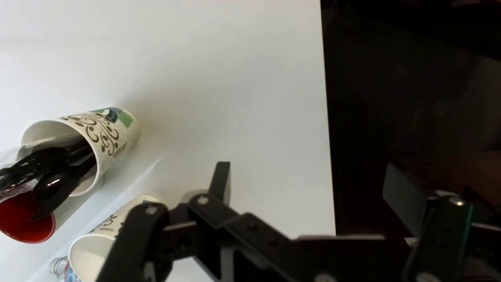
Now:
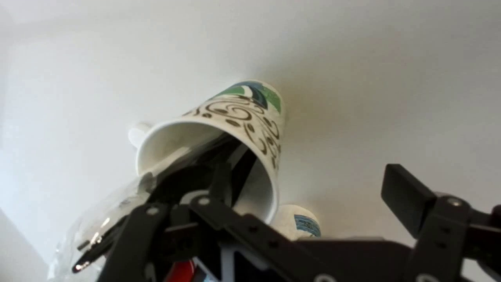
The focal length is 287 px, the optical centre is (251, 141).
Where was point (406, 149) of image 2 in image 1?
[209, 156]
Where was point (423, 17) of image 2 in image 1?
[207, 83]
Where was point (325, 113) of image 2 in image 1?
[163, 131]
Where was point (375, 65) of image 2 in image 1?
[187, 106]
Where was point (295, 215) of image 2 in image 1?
[143, 199]
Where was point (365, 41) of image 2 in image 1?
[180, 92]
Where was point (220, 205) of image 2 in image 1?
on the gripper
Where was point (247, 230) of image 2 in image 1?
on the gripper
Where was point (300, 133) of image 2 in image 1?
[149, 143]
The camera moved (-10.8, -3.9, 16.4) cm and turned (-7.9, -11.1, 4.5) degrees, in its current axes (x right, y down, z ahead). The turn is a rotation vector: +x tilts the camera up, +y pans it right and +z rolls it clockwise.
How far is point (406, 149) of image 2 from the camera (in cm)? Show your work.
Match in image 1: (209, 156)
Lens distortion: small
Without the rotation = (209, 156) rotated by (7.9, 11.1, -4.5) degrees = (265, 117)
Parallax in x = 265 − 406 = -141 px
Pixels from centre = 265 − 251 = 14 px
Depth = (focal length × move right − pixels from centre × move ahead) ÷ parallax = (287 × (-10.8) − 14 × 16.4) ÷ (-141) = (-3099.6 − 229.6) ÷ (-141) = -3329.2 ÷ (-141) = 23.6 cm
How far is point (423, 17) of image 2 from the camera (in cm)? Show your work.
Match in image 1: (207, 83)
Lens distortion: small
Without the rotation = (207, 83) rotated by (7.9, 11.1, -4.5) degrees = (256, 43)
Parallax in x = 256 − 423 = -167 px
Pixels from centre = 256 − 251 = 5 px
Depth = (focal length × move right − pixels from centre × move ahead) ÷ parallax = (287 × (-10.8) − 5 × 16.4) ÷ (-167) = (-3099.6 − 82) ÷ (-167) = -3181.6 ÷ (-167) = 19.1 cm
